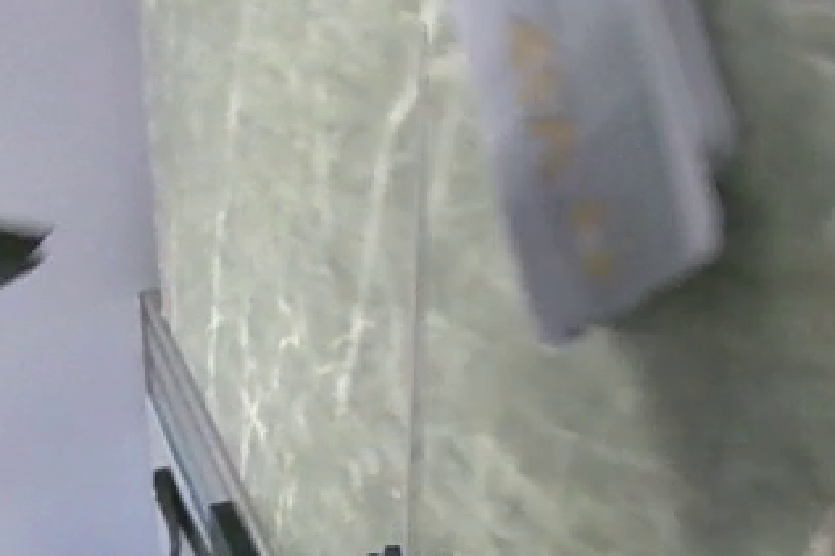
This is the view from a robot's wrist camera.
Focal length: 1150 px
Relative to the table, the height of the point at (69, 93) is 1.3 inches.
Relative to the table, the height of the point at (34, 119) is 2.0 inches.
